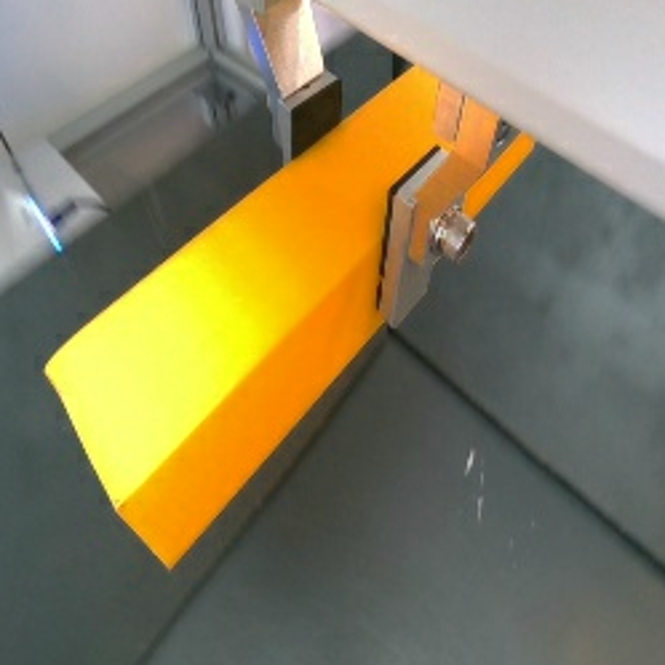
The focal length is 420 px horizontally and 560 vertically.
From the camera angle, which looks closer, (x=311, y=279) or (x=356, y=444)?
(x=311, y=279)

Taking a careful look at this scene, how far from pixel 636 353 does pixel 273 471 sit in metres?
0.304

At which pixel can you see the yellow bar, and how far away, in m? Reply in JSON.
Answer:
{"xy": [260, 327], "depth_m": 0.114}

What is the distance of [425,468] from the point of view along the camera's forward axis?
369 millimetres

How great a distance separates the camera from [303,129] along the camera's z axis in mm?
144

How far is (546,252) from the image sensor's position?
365 mm

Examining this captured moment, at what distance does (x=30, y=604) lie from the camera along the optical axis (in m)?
0.255

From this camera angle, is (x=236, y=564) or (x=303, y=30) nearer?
(x=303, y=30)

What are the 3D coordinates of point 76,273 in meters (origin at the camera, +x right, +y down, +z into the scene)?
(-0.166, -0.029, 0.266)

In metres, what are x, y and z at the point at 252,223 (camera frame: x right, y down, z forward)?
(-0.025, -0.026, 0.132)

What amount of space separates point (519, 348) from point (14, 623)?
403 mm

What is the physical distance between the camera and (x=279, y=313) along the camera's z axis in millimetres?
116

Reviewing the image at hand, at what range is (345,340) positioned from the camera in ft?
0.474

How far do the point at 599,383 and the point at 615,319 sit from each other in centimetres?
4.1

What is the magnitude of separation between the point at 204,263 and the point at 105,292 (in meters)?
0.190

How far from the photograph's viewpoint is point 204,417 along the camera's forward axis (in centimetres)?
10.2

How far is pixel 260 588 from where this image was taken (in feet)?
1.054
